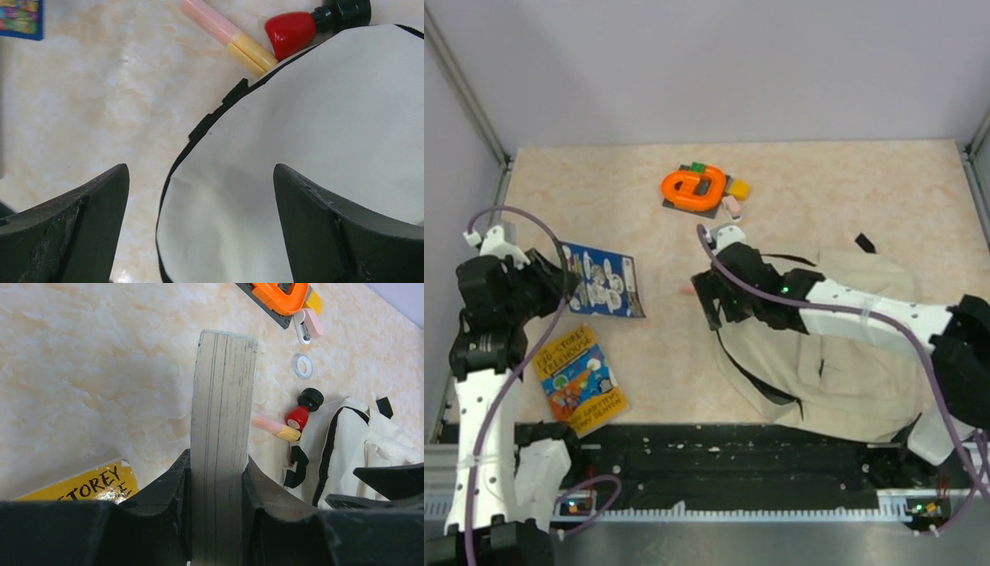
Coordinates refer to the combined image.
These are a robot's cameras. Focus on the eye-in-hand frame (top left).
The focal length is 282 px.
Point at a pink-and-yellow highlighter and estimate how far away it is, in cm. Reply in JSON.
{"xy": [221, 28], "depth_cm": 24.3}
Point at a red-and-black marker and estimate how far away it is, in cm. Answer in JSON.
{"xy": [313, 21], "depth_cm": 22.1}
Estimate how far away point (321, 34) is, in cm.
22.6
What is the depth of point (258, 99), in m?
0.174
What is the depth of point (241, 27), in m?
0.256
